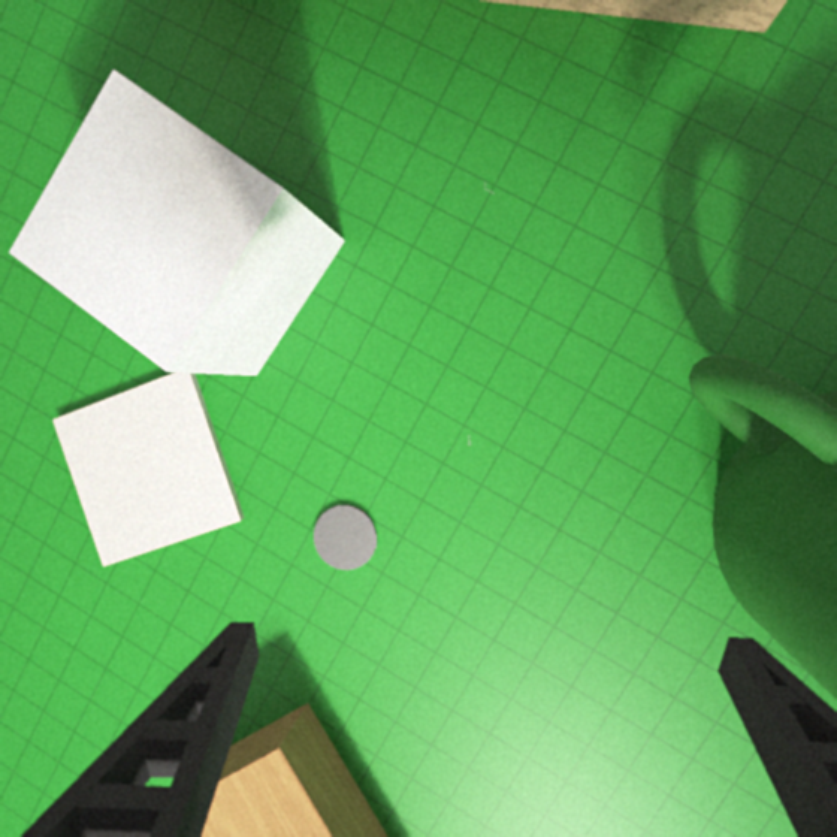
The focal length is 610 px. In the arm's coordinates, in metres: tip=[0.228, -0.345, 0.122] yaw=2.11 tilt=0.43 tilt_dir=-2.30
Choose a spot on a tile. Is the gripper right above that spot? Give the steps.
Tile: pixel (148, 468)
Where the gripper would land: (501, 514)
Offset right in the image ≈ -0.132 m
Offset up in the image ≈ 0.010 m
Image right, in the arm's axes = (cos(yaw), sin(yaw)) = (cos(2.11), sin(2.11)) = (-0.513, 0.858)
Image up, in the arm's axes = (-sin(yaw), cos(yaw)) = (-0.858, -0.513)
Move = offset right × image right + offset up × image up = -0.132 × (-0.513, 0.858) + 0.010 × (-0.858, -0.513) = (0.059, -0.118) m
New position = tip + move = (0.228, -0.345) + (0.059, -0.118) = (0.287, -0.463) m
Length of the move = √(0.059² + (-0.118)²) = 0.132 m
Lined up (within 0.02 m)? 0.132 ≥ 0.02, so no
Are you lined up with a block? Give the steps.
Block: pixel (174, 238)
Where the gripper would land: (501, 514)
Offset right in the image ≈ -0.089 m
Offset up in the image ≈ 0.083 m
Image right, in the arm's axes = (cos(yaw), sin(yaw)) = (cos(2.11), sin(2.11)) = (-0.513, 0.858)
Image up, in the arm's axes = (-sin(yaw), cos(yaw)) = (-0.858, -0.513)
Move = offset right × image right + offset up × image up = -0.089 × (-0.513, 0.858) + 0.083 × (-0.858, -0.513) = (-0.026, -0.119) m
New position = tip + move = (0.228, -0.345) + (-0.026, -0.119) = (0.202, -0.464) m
Length of the move = √((-0.026)² + (-0.119)²) = 0.122 m
Lined up (within 0.02 m)? 0.122 ≥ 0.02, so no
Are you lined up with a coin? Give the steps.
Coin: pixel (346, 537)
Where the gripper would land: (501, 514)
Offset right in the image ≈ -0.056 m
Offset up in the image ≈ -0.011 m
Image right, in the arm's axes = (cos(yaw), sin(yaw)) = (cos(2.11), sin(2.11)) = (-0.513, 0.858)
Image up, in the arm's axes = (-sin(yaw), cos(yaw)) = (-0.858, -0.513)
Move = offset right × image right + offset up × image up = -0.056 × (-0.513, 0.858) + (-0.011) × (-0.858, -0.513) = (0.038, -0.042) m
New position = tip + move = (0.228, -0.345) + (0.038, -0.042) = (0.266, -0.387) m
Length of the move = √(0.038² + (-0.042)²) = 0.057 m
Lined up (within 0.02 m)? 0.057 ≥ 0.02, so no
